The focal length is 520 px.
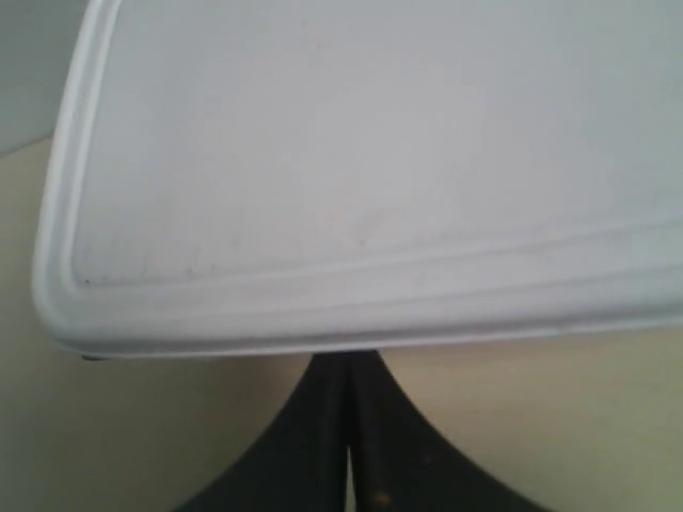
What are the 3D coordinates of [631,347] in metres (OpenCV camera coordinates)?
(0.073, 0.028, 0.133)

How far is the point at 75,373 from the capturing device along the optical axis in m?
0.24

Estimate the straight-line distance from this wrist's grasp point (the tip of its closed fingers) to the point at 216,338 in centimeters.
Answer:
3.3

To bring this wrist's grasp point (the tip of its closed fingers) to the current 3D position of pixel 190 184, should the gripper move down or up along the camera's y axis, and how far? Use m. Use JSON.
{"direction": "up", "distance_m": 0.048}

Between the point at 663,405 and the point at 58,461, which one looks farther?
the point at 58,461

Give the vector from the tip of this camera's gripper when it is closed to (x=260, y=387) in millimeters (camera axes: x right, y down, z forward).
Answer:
(-29, 20, 66)

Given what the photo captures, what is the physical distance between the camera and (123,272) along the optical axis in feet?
0.48

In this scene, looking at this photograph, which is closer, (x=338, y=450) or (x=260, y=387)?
(x=338, y=450)

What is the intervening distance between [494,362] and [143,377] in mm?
142

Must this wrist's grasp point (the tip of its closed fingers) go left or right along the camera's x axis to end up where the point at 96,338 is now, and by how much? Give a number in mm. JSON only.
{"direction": "left", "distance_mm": 66}

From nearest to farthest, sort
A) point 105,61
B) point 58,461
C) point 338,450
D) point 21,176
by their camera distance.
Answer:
point 338,450 < point 105,61 < point 58,461 < point 21,176

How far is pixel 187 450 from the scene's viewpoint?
0.19m

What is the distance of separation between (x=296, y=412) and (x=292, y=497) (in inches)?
0.93

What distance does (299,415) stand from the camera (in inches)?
3.35

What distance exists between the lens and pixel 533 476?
13.5cm

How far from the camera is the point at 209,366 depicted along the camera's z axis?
7.90 inches

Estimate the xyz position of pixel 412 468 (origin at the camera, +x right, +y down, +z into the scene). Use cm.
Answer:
(1.0, 3.1, 7.0)

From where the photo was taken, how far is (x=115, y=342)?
138mm

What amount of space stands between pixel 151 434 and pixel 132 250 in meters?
0.09

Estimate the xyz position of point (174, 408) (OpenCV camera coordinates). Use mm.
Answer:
(-63, 66, 203)

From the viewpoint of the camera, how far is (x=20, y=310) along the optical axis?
0.27 m

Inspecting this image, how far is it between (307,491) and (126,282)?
3.84 inches

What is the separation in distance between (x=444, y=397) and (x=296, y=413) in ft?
0.26

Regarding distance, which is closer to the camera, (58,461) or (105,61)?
(105,61)

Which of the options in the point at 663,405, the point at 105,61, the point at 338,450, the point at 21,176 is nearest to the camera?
the point at 338,450

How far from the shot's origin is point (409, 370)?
16.0 cm

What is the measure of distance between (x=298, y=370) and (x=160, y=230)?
6.9 cm
